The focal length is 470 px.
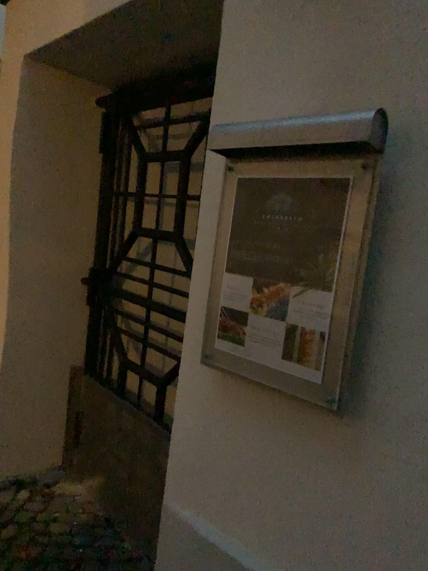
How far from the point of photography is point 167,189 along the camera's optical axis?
7.16 ft

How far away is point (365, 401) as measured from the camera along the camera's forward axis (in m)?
0.95

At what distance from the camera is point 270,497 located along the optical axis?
43.5 inches

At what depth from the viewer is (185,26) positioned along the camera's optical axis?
66.5 inches

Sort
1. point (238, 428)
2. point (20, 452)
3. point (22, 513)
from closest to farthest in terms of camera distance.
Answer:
point (238, 428) → point (22, 513) → point (20, 452)

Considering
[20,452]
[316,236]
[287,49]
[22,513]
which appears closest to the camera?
[316,236]

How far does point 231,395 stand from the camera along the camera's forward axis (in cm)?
118

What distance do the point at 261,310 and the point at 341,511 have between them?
1.47 ft

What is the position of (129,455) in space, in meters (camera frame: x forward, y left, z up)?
(2.10, 0.37, -0.78)

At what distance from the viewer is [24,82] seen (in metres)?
2.26

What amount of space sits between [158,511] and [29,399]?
38.4 inches

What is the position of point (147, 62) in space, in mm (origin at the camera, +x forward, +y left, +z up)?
(2045, 285, 936)

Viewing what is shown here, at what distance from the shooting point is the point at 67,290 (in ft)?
8.26

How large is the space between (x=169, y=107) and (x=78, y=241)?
855mm

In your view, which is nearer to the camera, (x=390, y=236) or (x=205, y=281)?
(x=390, y=236)

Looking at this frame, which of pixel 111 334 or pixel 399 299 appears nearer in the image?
pixel 399 299

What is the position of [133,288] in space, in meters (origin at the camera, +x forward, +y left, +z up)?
(2.35, 0.39, -0.04)

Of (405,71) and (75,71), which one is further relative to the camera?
(75,71)

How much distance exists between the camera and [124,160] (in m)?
2.47

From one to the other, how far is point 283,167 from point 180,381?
2.09 ft

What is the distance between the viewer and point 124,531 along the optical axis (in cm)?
208

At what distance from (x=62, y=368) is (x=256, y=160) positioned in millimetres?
1896

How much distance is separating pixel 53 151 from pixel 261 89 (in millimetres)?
1544
